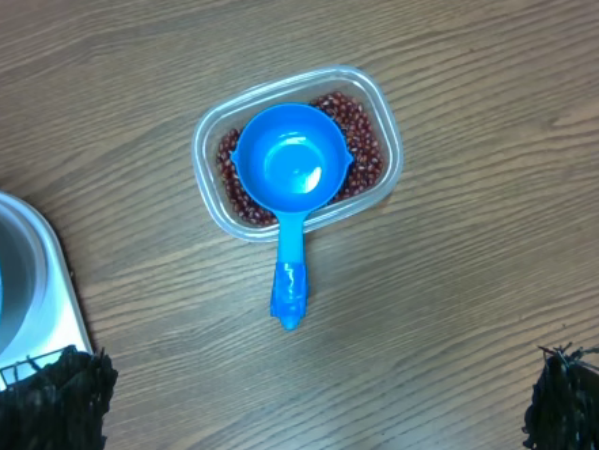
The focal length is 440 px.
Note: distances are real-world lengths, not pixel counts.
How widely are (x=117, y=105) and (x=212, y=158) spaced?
13.9 cm

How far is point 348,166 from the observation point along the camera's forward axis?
337mm

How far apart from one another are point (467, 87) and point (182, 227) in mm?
302

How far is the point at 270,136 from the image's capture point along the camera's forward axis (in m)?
0.372

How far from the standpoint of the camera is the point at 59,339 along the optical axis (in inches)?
15.54

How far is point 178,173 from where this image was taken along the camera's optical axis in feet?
1.371

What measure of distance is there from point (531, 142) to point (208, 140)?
0.301 m

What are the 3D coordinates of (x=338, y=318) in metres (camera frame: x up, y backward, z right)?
(-0.087, -0.409, 0.037)

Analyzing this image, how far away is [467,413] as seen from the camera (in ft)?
1.323

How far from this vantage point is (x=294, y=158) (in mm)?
380

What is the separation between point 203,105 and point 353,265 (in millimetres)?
207

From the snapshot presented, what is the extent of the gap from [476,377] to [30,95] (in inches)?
19.45

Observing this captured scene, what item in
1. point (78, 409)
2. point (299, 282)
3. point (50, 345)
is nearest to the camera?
point (78, 409)

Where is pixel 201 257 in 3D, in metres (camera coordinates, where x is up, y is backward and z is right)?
(-0.030, -0.415, -0.090)

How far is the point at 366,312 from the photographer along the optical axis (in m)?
0.409

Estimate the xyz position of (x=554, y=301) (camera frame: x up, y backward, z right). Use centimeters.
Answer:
(-7.2, -40.4, 24.3)

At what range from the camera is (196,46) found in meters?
0.421

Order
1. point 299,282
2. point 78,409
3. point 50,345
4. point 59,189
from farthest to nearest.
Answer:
point 59,189 > point 50,345 > point 299,282 > point 78,409

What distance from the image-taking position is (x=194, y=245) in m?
0.415

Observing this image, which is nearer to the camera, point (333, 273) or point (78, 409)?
point (78, 409)

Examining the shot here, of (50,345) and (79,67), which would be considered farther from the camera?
(79,67)

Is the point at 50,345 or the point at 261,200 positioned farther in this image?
the point at 50,345

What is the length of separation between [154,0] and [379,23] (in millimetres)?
217
